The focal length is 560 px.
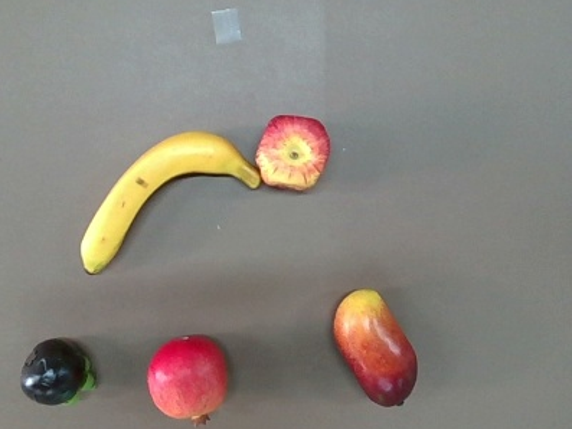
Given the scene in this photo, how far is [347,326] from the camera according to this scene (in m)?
0.53

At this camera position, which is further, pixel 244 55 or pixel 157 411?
pixel 157 411

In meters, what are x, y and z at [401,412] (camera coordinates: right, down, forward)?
(0.123, 0.212, 0.592)

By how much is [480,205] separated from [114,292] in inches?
14.87

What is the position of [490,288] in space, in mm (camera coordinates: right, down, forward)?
(209, 77, 581)

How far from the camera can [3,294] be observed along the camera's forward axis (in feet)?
1.79

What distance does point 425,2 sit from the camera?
54.1 centimetres

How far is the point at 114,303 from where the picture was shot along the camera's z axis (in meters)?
0.55

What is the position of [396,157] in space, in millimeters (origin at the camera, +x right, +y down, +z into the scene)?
(108, -55, 557)

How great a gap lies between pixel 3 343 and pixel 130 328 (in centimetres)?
13.2

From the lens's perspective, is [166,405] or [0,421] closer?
[166,405]

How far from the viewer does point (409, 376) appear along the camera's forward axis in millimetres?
528

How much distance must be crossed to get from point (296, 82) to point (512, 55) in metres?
0.21

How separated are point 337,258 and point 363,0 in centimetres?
24.6

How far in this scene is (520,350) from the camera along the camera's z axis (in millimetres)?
592

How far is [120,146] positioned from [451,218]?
33.4cm

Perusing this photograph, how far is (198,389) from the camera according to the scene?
505 millimetres

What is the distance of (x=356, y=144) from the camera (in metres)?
0.55

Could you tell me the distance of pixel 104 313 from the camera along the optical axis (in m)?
0.56

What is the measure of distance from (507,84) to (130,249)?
402 mm

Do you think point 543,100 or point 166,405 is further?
point 543,100
